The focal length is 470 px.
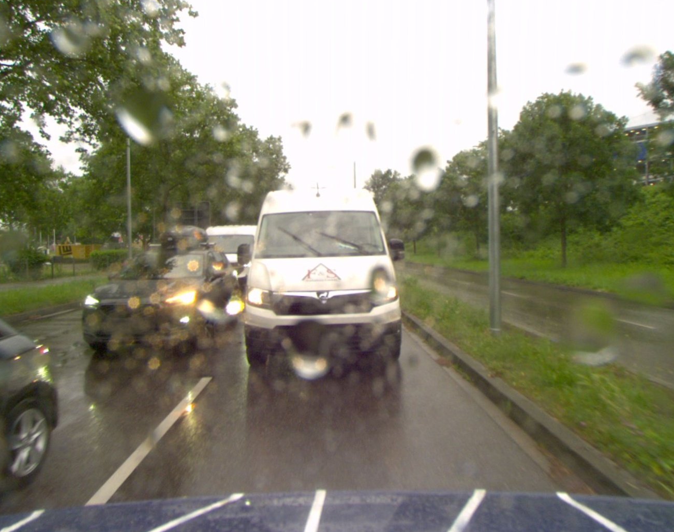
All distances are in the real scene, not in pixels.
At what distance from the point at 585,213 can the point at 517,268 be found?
5.20m

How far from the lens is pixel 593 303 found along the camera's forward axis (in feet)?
59.1

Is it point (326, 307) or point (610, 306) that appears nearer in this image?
point (326, 307)

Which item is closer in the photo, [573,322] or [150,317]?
[150,317]

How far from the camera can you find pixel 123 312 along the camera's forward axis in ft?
21.4

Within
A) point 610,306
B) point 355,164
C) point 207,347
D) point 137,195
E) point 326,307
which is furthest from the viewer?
point 355,164

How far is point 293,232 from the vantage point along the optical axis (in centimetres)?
774

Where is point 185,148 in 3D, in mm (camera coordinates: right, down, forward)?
(-7878, -6043, 23855)

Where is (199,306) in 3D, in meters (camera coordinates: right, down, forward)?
(-2.13, 0.63, 7.19)

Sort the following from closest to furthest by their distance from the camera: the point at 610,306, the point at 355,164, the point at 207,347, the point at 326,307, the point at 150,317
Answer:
the point at 326,307, the point at 150,317, the point at 207,347, the point at 610,306, the point at 355,164

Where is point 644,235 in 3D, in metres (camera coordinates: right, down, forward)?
(18.90, -1.91, 29.74)

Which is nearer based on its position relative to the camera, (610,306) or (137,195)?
(610,306)

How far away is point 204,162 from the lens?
2538 centimetres

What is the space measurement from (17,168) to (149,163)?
11580 millimetres

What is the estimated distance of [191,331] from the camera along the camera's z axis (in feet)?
22.6

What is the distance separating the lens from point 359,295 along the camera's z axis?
18.8 ft

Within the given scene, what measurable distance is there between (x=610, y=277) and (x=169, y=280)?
1777 cm

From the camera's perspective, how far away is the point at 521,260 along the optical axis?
3479 centimetres

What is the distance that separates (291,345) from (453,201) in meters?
37.8

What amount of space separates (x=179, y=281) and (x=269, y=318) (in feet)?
12.7

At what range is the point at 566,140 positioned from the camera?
975 inches

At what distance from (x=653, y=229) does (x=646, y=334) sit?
2499 cm

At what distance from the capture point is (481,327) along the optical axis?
7917 mm
